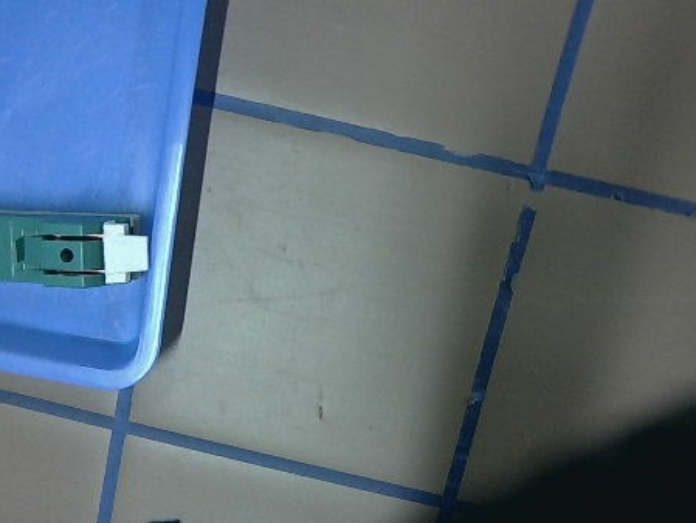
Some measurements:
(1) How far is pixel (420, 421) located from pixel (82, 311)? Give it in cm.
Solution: 24.7
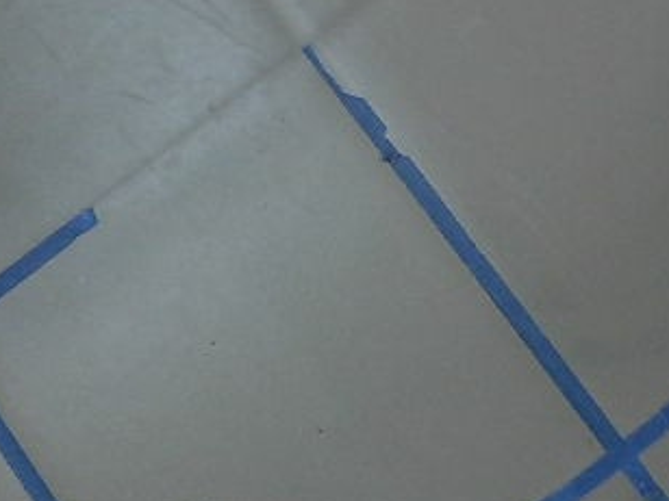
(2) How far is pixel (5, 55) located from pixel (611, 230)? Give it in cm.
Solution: 32.0
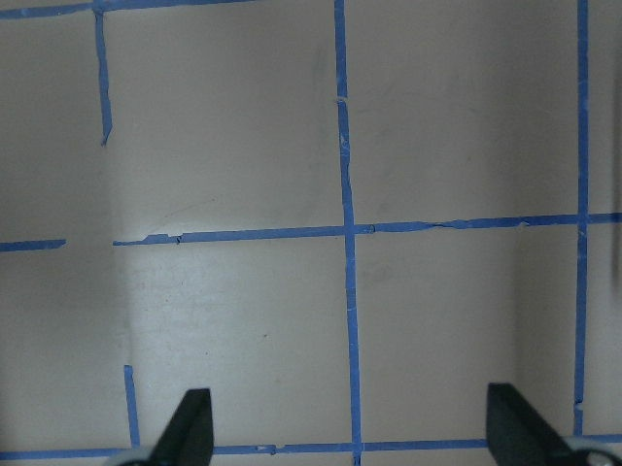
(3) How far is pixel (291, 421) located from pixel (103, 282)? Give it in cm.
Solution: 25.3
